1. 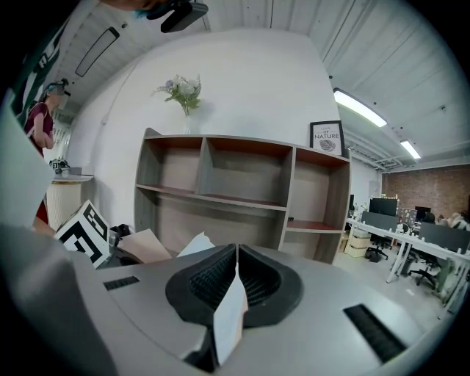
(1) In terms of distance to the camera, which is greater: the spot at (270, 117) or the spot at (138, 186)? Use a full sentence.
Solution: In terms of distance to the camera, between the spot at (270, 117) and the spot at (138, 186) the larger belongs to the spot at (270, 117).
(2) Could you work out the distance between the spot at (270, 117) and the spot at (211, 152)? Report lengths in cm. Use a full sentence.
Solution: Measured point to point, the spot at (270, 117) and the spot at (211, 152) are 34.9 centimetres apart.
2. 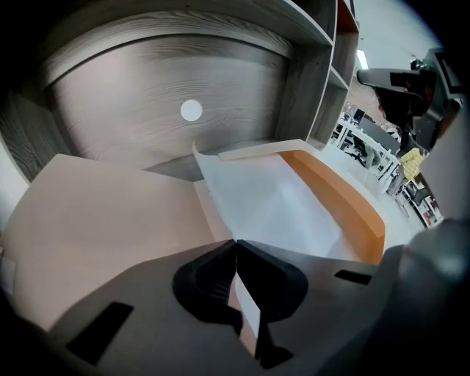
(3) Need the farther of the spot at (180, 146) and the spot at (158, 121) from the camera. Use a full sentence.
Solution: In terms of distance to the camera, between the spot at (180, 146) and the spot at (158, 121) the larger belongs to the spot at (180, 146).
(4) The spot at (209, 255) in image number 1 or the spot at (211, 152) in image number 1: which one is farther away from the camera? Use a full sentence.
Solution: Of the two, the spot at (209, 255) in image number 1 and the spot at (211, 152) in image number 1, the farther is the spot at (211, 152) in image number 1.
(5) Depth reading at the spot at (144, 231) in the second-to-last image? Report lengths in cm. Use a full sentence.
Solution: The scene depth at the spot at (144, 231) in the second-to-last image is 37.8 centimetres.
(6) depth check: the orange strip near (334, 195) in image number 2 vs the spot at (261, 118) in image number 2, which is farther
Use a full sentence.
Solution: Between the orange strip near (334, 195) in image number 2 and the spot at (261, 118) in image number 2, the one lying at greater depth is the spot at (261, 118) in image number 2.
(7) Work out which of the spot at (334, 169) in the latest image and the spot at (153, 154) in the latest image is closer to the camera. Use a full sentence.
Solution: Out of the spot at (334, 169) in the latest image and the spot at (153, 154) in the latest image, closest to the camera is the spot at (334, 169) in the latest image.
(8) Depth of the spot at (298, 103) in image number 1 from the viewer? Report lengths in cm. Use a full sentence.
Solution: The distance between the lens and the spot at (298, 103) in image number 1 is 47.7 centimetres.
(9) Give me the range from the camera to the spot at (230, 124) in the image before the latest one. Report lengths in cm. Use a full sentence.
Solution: The camera's distance to the spot at (230, 124) in the image before the latest one comes out to 50.3 centimetres.
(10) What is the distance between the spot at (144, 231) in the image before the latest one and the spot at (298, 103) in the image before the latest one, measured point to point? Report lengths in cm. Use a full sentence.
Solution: The 3D distance between the spot at (144, 231) in the image before the latest one and the spot at (298, 103) in the image before the latest one comes to 99.3 centimetres.
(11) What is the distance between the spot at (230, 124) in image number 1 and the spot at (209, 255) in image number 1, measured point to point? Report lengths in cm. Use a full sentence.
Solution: The real-world distance between the spot at (230, 124) in image number 1 and the spot at (209, 255) in image number 1 is approximately 56.3 centimetres.
